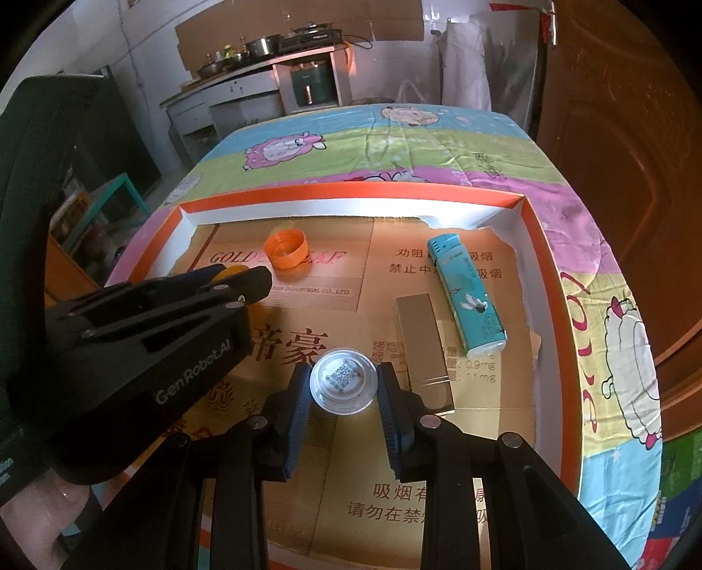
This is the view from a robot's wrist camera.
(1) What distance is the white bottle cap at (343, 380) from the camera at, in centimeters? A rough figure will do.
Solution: 12 cm
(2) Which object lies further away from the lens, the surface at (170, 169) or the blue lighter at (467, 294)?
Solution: the surface at (170, 169)
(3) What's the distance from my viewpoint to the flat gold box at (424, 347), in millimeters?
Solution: 117 mm
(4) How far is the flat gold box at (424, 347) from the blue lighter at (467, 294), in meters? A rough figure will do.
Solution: 0.04 m
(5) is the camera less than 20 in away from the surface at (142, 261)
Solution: yes
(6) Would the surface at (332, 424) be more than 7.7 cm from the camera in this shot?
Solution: yes
